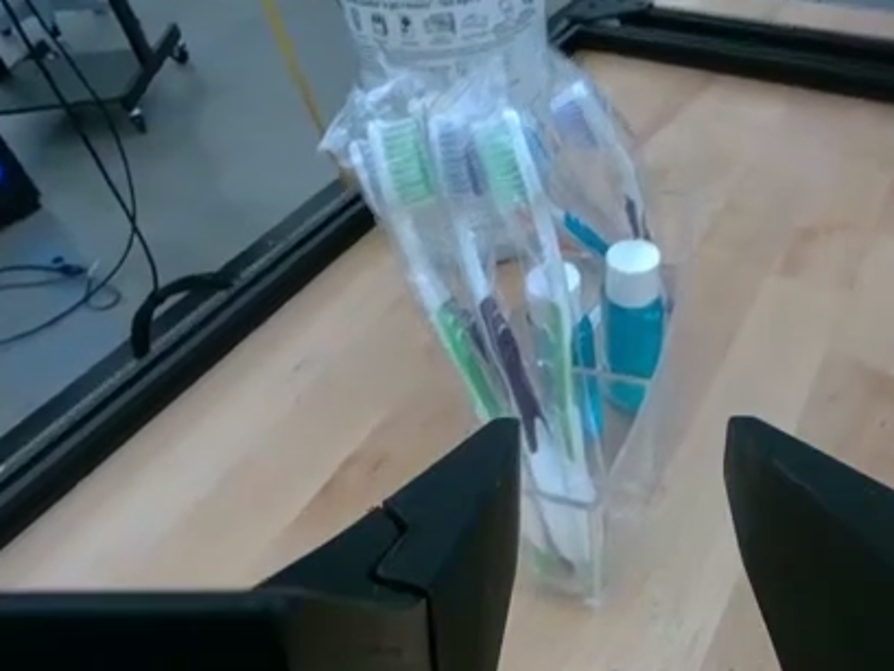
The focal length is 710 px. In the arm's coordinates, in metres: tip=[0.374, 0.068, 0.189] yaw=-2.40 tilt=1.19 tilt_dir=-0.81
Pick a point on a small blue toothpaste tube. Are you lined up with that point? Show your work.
Small blue toothpaste tube: at (632, 320)
Where the gripper would land if it went straight down: below the picture
Offset right in the picture ≈ 0.019 m
Offset up in the picture ≈ 0.158 m
Picture right, in the arm's axes = (cos(yaw), sin(yaw)) = (cos(-2.40), sin(-2.40)) = (-0.737, -0.675)
Picture up, in the arm's axes = (-sin(yaw), cos(yaw)) = (0.675, -0.737)
Move = offset right × picture right + offset up × picture up = 0.019 × (-0.737, -0.675) + 0.158 × (0.675, -0.737) = (0.093, -0.129) m
New position = tip + move = (0.374, 0.068) + (0.093, -0.129) = (0.467, -0.061) m
Length of the move = √(0.093² + (-0.129)²) = 0.159 m
Lined up (within 0.02 m)? 0.159 ≥ 0.02, so no
